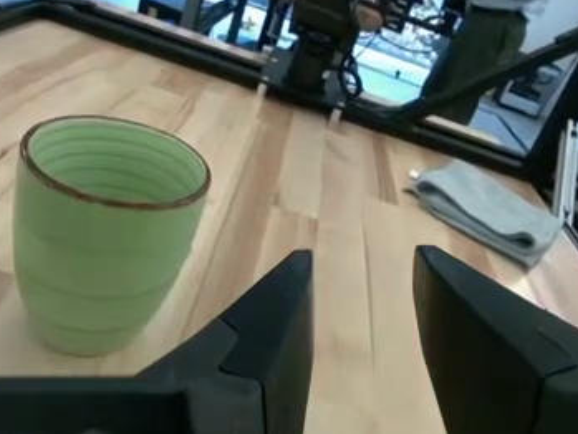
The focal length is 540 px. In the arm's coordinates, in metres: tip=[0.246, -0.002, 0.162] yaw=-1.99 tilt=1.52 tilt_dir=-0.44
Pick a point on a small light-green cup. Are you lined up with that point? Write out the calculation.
Small light-green cup: at (108, 232)
Going straight down, the gripper lands: below the picture
Gap right in the picture ≈ -0.075 m
Gap up in the picture ≈ 0.108 m
Picture right, in the arm's axes = (cos(yaw), sin(yaw)) = (cos(-1.99), sin(-1.99)) = (-0.407, -0.913)
Picture up, in the arm's axes = (-sin(yaw), cos(yaw)) = (0.913, -0.407)
Move = gap right × picture right + gap up × picture up = -0.075 × (-0.407, -0.913) + 0.108 × (0.913, -0.407) = (0.129, 0.025) m
Target = tip + move = (0.246, -0.002) + (0.129, 0.025) = (0.375, 0.023) m
Distance to move = √(0.129² + 0.025²) = 0.131 m
Lined up (within 0.02 m)? 0.131 ≥ 0.02, so no
